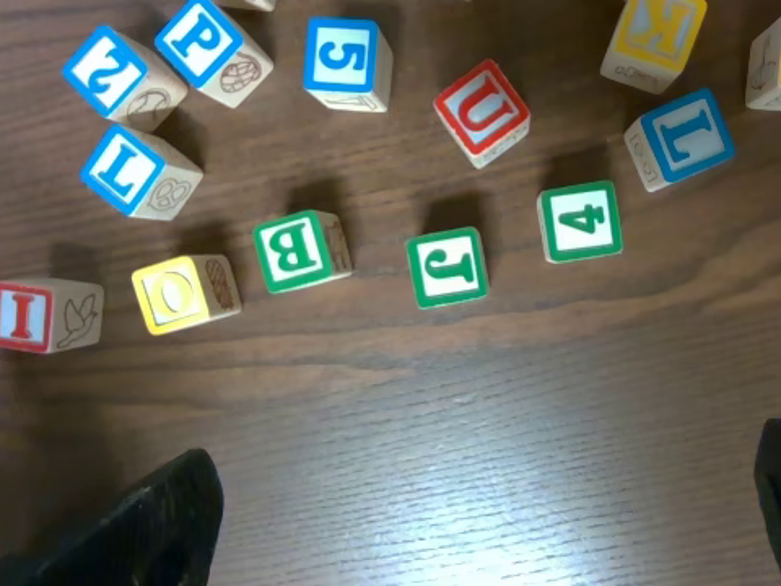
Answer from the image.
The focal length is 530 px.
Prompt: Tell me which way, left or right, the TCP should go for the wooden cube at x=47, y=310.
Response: Left

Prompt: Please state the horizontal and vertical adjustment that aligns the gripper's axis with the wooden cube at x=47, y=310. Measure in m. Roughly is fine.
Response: 0.19 m left; 0.03 m down

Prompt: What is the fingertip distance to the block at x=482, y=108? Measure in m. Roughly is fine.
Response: About 0.16 m

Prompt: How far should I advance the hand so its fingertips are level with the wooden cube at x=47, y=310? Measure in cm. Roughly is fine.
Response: About 14 cm

